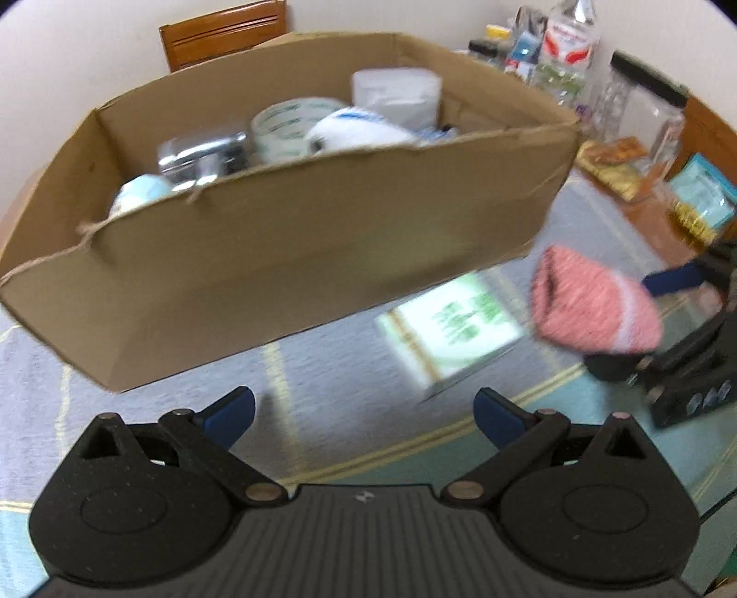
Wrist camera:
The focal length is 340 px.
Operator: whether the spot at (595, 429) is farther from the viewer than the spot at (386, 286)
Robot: No
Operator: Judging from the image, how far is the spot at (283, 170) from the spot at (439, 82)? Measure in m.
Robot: 0.197 metres
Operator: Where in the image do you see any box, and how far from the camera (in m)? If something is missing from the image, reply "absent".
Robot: (295, 248), 0.126 metres
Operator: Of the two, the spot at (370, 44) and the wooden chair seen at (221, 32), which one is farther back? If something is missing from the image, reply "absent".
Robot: The wooden chair seen at (221, 32)
